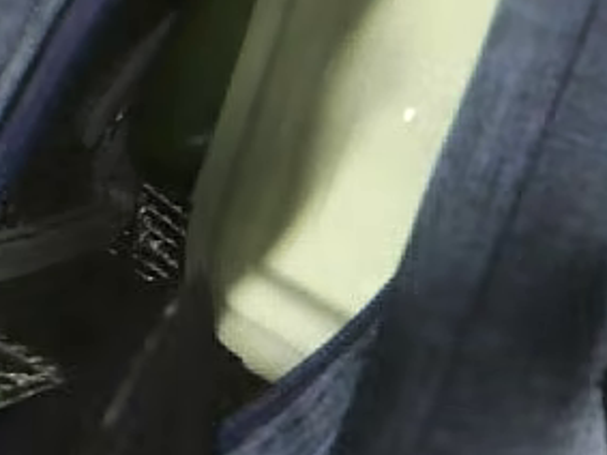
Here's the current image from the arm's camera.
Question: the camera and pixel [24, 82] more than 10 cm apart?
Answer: Yes.

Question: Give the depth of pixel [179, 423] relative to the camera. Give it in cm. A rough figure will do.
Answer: Approx. 11 cm.

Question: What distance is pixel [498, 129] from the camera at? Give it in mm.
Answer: Approx. 112 mm.

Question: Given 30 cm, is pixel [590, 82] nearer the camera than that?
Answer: Yes.

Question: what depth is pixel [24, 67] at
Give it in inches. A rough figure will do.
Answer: Approx. 6 in.

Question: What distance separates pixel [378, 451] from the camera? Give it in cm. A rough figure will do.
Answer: Approx. 13 cm.

